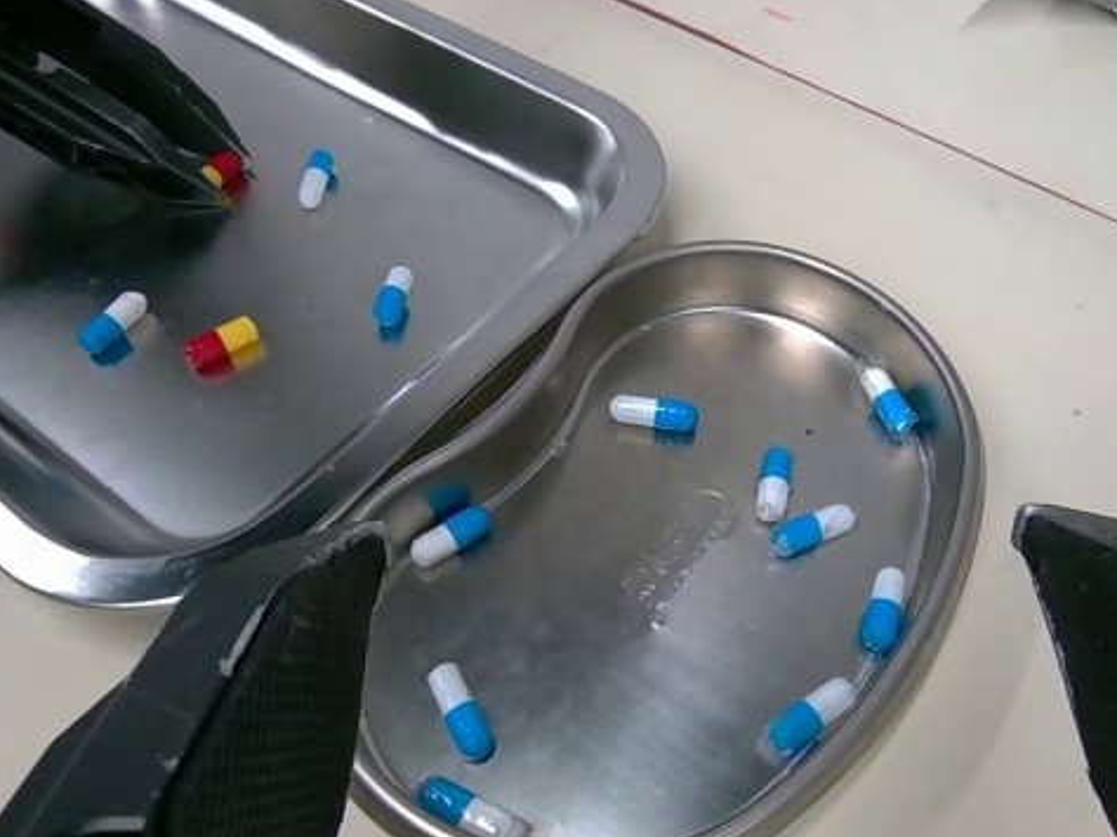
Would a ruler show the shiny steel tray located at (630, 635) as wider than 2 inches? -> Yes.
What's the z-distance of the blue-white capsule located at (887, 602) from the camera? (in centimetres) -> 20.6 centimetres.
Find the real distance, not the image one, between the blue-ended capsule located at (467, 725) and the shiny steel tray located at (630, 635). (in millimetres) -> 41 millimetres.
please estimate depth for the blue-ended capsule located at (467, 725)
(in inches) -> 7.4 inches.
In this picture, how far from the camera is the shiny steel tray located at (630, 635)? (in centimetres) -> 20.7 centimetres.
